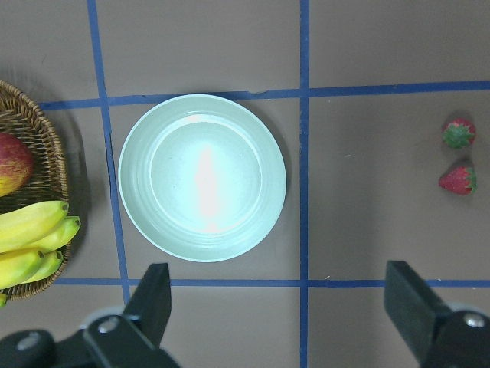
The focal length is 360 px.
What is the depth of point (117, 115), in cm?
43.2
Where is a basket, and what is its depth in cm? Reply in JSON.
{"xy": [44, 152], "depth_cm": 43.8}
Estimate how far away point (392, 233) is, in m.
0.435
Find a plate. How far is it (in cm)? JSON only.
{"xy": [203, 177], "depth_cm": 43.3}
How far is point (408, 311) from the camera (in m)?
0.122
